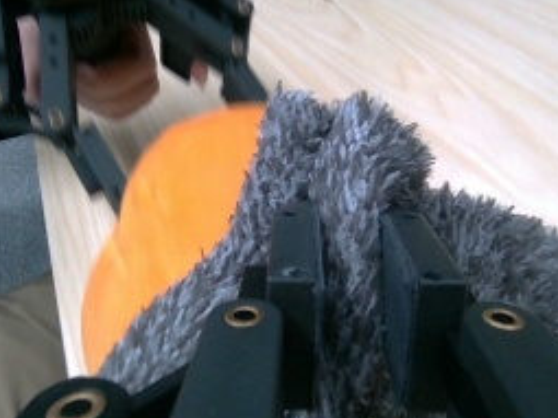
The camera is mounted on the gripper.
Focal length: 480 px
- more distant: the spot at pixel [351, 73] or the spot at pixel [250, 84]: The spot at pixel [351, 73]
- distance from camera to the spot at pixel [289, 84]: 33.5 cm
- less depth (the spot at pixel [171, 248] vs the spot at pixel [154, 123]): The spot at pixel [171, 248]
